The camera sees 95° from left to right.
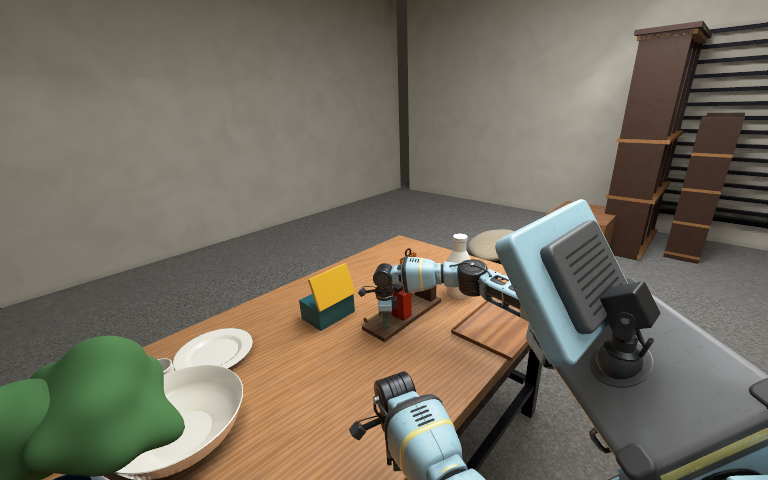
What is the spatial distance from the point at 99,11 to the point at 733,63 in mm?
5891

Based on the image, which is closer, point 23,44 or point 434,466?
point 434,466

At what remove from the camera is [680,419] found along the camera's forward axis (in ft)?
1.704

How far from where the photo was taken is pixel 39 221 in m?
3.186

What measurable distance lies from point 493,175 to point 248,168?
3506mm

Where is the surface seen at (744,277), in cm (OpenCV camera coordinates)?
(317.1, 33.0, 310.1)

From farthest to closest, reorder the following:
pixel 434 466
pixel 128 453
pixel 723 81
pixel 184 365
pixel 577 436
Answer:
1. pixel 723 81
2. pixel 577 436
3. pixel 184 365
4. pixel 128 453
5. pixel 434 466

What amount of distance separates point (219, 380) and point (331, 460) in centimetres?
43.5

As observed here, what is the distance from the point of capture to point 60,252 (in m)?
3.341

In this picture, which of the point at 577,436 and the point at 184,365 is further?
the point at 577,436

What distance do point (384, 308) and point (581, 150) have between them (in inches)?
168.77

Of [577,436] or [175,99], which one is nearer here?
[577,436]

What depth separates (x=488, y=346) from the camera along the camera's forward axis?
121.7 centimetres

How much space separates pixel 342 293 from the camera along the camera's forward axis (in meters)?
1.398

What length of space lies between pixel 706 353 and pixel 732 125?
3553 mm

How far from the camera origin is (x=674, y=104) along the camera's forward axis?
2.958 meters

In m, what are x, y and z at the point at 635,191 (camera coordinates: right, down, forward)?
(2.374, -0.458, 3.327)

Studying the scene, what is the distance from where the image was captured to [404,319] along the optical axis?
137.1 cm

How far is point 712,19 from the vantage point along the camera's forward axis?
3.361 meters

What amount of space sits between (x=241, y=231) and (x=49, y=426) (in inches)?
169.98

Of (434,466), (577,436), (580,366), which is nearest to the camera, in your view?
(434,466)

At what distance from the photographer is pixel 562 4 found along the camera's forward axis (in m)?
4.136

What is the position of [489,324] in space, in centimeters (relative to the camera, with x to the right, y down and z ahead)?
(40.6, 32.5, 135.6)
